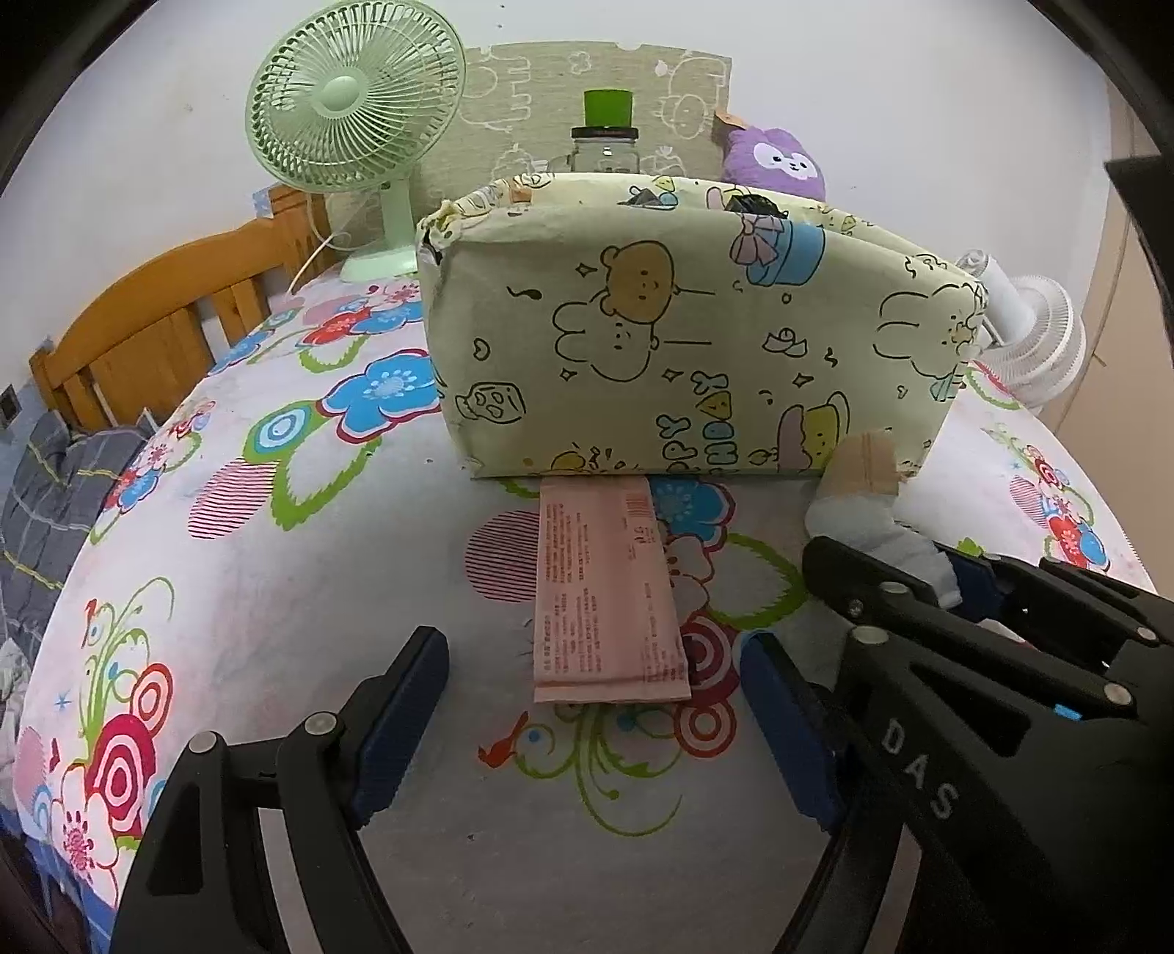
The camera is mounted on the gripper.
[INFO] the flat pink packet near (601, 588) grip opening: 0.038 metres
[INFO] measured depth of the pale green cartoon-print fabric box near (662, 332): 0.120 metres
[INFO] Euclidean the flat pink packet near (601, 588)–the pale green cartoon-print fabric box near (662, 332): 0.075 metres
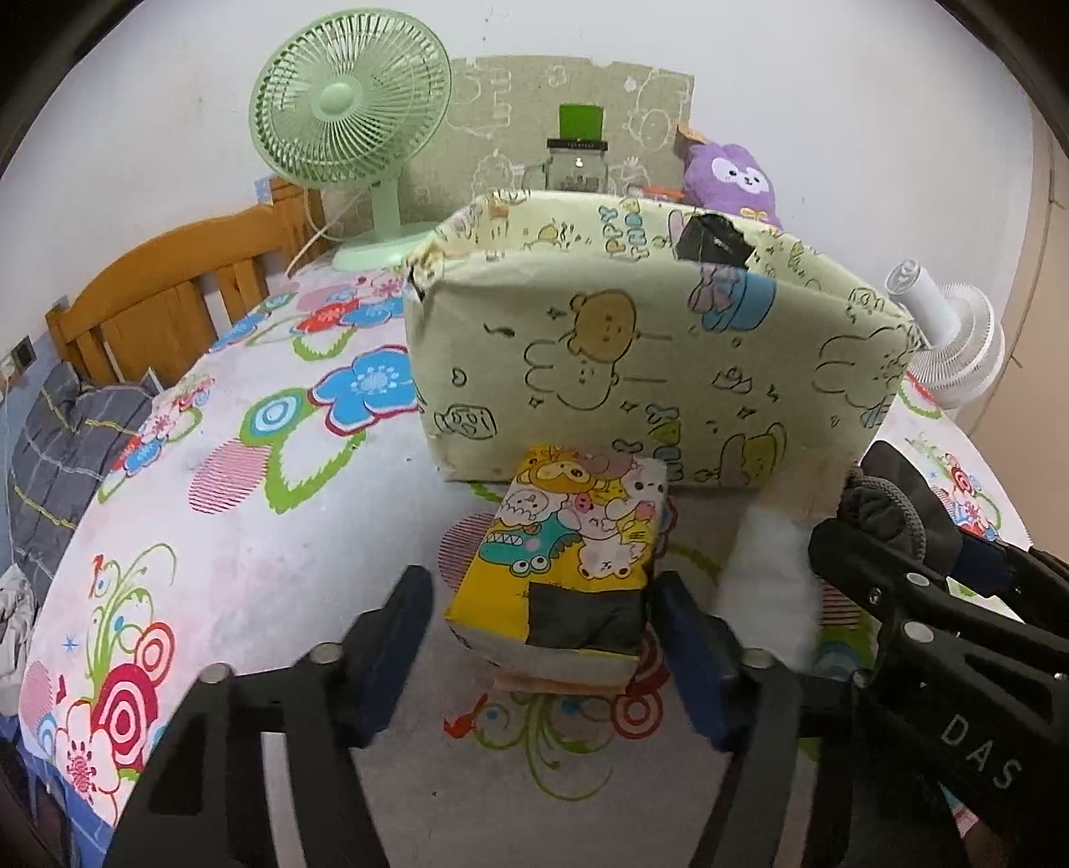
[INFO] the cartoon-print tissue pack near (570, 557) grip opening: 0.048 metres
[INFO] measured depth of the floral sheet near (281, 533): 0.155 metres
[INFO] Euclidean the pale-yellow fabric storage box near (641, 361)–the floral sheet near (281, 533): 0.162 metres
